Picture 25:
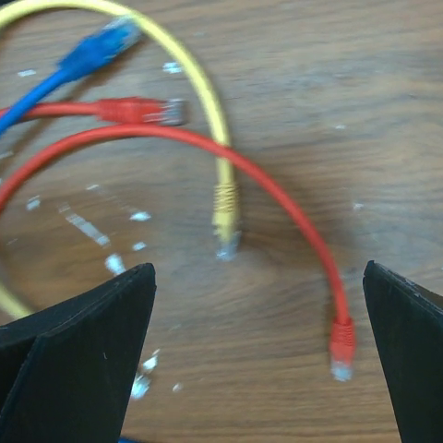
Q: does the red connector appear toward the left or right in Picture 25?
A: left
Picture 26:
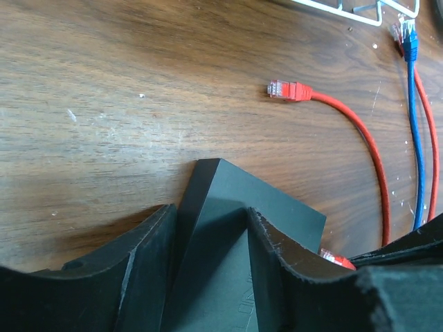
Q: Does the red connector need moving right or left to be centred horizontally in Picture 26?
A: left
